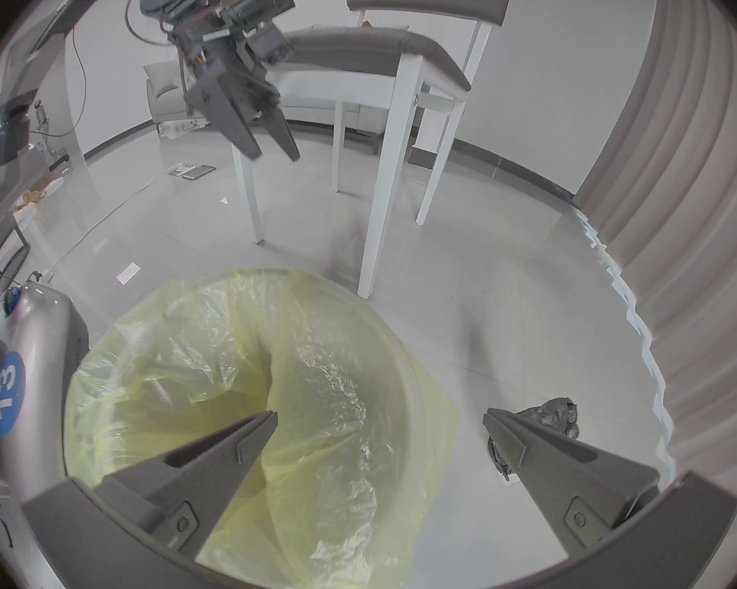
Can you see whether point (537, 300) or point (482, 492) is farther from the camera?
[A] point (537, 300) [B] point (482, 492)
[A] point (537, 300)
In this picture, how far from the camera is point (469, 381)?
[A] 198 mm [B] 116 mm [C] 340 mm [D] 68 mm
[C] 340 mm
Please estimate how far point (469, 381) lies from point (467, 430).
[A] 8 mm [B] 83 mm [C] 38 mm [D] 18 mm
[B] 83 mm
